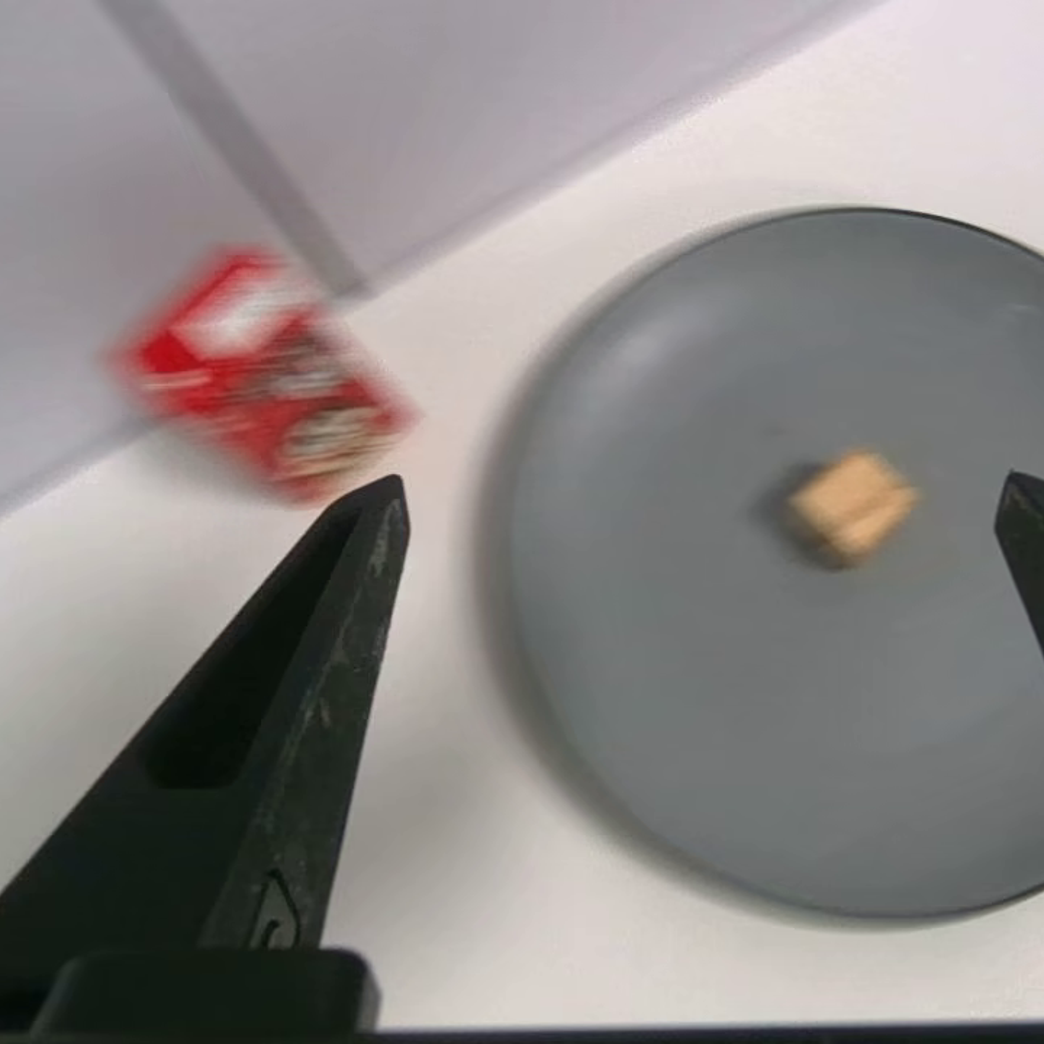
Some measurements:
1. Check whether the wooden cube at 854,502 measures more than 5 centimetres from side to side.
no
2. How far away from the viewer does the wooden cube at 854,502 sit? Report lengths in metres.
~0.288 metres
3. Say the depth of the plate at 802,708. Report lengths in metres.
~0.297 metres
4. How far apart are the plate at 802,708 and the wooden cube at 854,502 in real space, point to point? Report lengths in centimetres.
~6.7 centimetres
